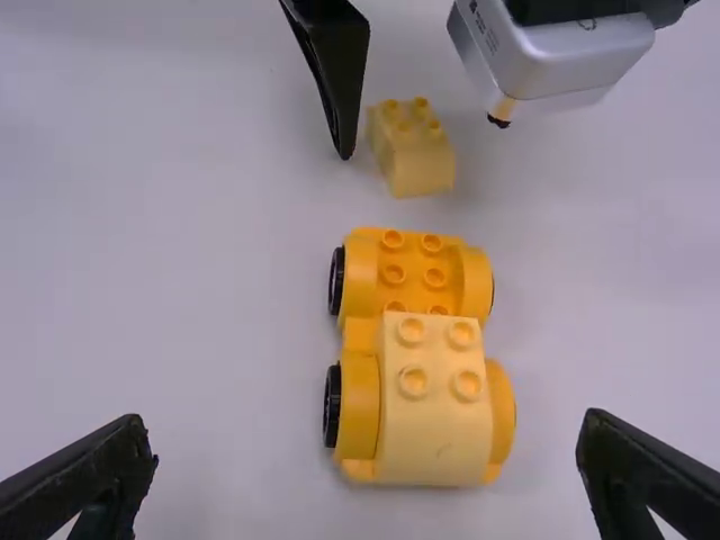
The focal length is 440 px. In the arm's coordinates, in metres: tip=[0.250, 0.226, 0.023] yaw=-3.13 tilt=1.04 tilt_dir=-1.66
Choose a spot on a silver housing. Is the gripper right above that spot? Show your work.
Silver housing: at (551, 57)
Where the gripper would land: (338, 474)
Error right in the image ≈ 0.041 m
Error up in the image ≈ 0.085 m
Image right, in the arm's axes = (cos(yaw), sin(yaw)) = (cos(-3.13), sin(-3.13)) = (-1.000, -0.012)
Image up, in the arm's axes = (-sin(yaw), cos(yaw)) = (0.012, -1.000)
Move = error right × image right + error up × image up = 0.041 × (-1.000, -0.012) + 0.085 × (0.012, -1.000) = (-0.040, -0.085) m
Goal = tip + move = (0.250, 0.226) + (-0.040, -0.085) = (0.210, 0.141) m
Length of the move = √((-0.040)² + (-0.085)²) = 0.094 m
Lined up (within 0.02 m)? 0.094 ≥ 0.02, so no
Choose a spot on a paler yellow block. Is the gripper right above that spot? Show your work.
Paler yellow block: at (433, 432)
Where the gripper would land: (338, 474)
Error right in the image ≈ 0.025 m
Error up in the image ≈ 0.009 m
Image right, in the arm's axes = (cos(yaw), sin(yaw)) = (cos(-3.13), sin(-3.13)) = (-1.000, -0.012)
Image up, in the arm's axes = (-sin(yaw), cos(yaw)) = (0.012, -1.000)
Move = error right × image right + error up × image up = 0.025 × (-1.000, -0.012) + 0.009 × (0.012, -1.000) = (-0.025, -0.009) m
Goal = tip + move = (0.250, 0.226) + (-0.025, -0.009) = (0.225, 0.217) m
Length of the move = √((-0.025)² + (-0.009)²) = 0.027 m
Lined up (within 0.02 m)? 0.027 ≥ 0.02, so no
